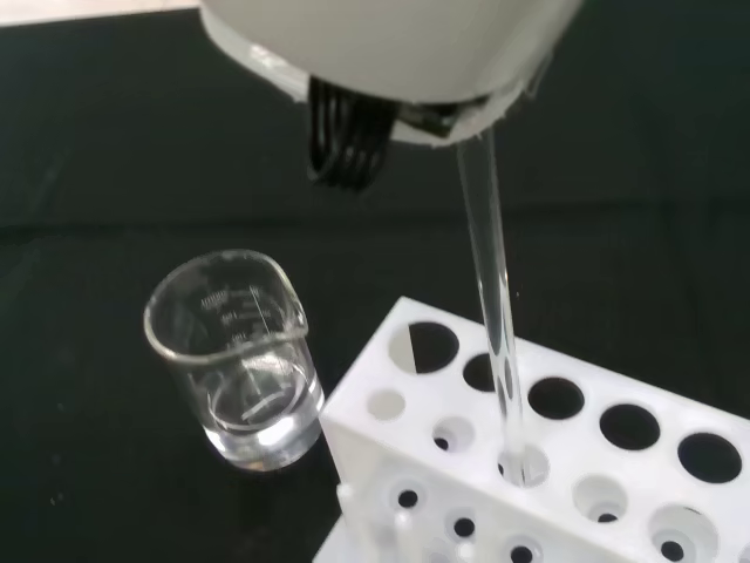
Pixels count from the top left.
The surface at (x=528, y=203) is 0.0 inches above the table.
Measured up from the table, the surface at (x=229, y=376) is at 3.0 inches.
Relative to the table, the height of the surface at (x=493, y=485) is 3.5 inches.
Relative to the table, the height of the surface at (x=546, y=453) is 3.5 inches.
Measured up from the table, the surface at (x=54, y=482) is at 0.0 inches.
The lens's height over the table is 13.2 inches.
